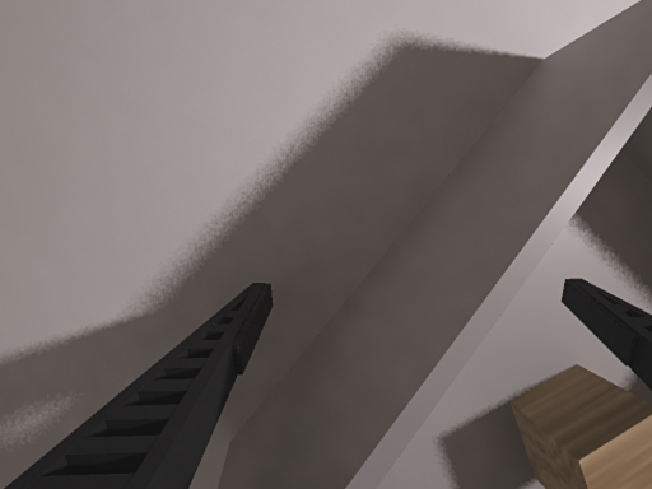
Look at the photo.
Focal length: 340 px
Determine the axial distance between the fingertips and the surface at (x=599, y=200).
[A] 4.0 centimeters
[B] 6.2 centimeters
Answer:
A
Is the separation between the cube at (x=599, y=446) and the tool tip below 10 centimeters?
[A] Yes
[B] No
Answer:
A
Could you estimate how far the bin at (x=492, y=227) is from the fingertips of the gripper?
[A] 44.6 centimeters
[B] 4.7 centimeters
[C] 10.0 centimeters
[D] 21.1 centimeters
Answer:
B
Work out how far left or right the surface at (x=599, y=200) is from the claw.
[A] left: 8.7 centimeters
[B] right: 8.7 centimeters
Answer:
B
